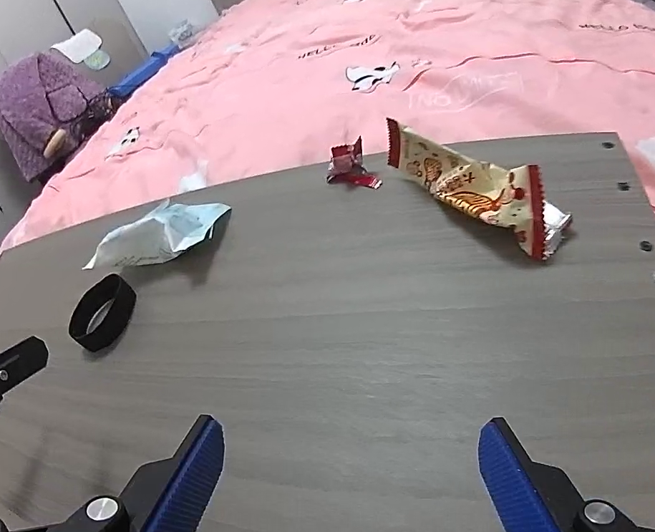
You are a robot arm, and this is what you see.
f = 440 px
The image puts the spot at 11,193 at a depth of 1525 mm.
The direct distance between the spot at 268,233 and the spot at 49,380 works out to 211 mm.
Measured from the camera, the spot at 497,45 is 491 mm away.
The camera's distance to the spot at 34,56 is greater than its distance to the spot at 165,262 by 969 mm.
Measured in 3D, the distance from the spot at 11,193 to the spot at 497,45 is 1887 mm.
